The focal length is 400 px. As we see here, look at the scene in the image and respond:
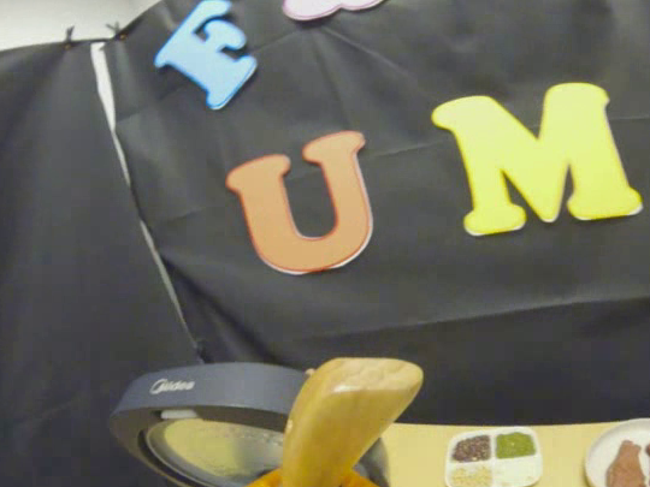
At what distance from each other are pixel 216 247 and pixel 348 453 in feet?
2.602

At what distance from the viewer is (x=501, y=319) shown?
68.3cm

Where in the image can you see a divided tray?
(496, 461)

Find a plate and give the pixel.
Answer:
(642, 465)

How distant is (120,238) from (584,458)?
110.3 cm

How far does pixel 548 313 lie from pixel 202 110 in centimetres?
86.3

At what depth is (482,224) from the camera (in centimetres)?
69.4

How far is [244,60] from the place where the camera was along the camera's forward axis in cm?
75.9

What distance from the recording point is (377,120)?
2.419 feet

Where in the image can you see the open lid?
[206, 422]

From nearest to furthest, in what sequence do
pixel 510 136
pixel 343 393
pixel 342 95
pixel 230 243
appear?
1. pixel 343 393
2. pixel 510 136
3. pixel 342 95
4. pixel 230 243

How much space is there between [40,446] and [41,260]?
24.73 inches

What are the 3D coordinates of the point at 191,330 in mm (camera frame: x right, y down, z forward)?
(-327, 233, 883)

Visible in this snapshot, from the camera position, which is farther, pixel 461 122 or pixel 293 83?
pixel 293 83

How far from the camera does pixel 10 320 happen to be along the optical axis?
2.692ft

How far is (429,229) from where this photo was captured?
0.730 metres

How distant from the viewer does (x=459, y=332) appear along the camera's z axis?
2.359 ft

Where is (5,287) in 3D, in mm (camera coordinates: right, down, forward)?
(-911, 85, 823)

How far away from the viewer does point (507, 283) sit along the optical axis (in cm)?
67.8

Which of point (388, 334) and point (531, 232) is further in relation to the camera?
point (388, 334)

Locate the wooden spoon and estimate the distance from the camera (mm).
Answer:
[343, 422], 93 mm
